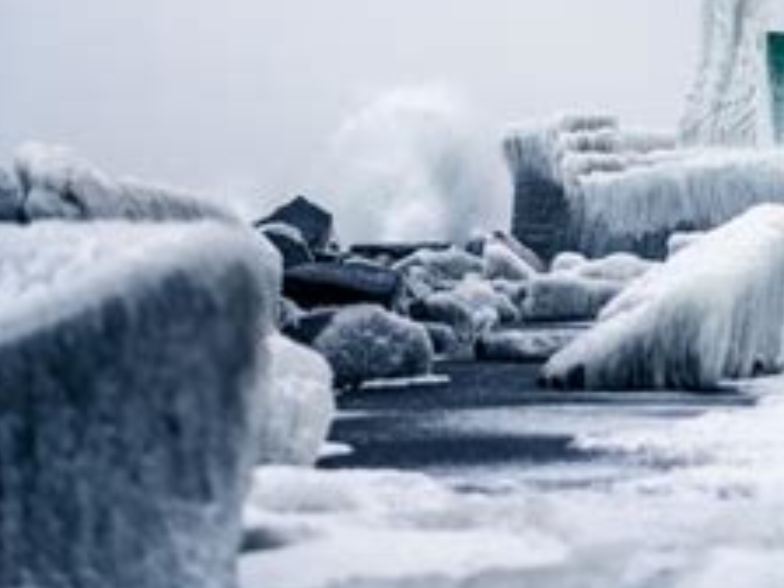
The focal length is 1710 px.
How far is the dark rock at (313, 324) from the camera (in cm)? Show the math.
Endpoints: (332, 306), (303, 344)
Real span ≈ 21.4 cm
Apparent span = √((332 - 303)² + (344 - 306)²) = 48 px
Distance from the camera = focal length · real span / apparent span = 1710 · 21.4 / 48 = 762.4 cm
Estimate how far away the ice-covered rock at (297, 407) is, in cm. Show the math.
Endpoints: (283, 334), (271, 465)
Real span ≈ 35.3 cm
Apparent span = √((283 - 271)² + (465 - 334)²) = 132 px
Distance from the camera = focal length · real span / apparent span = 1710 · 35.3 / 132 = 457.3 cm
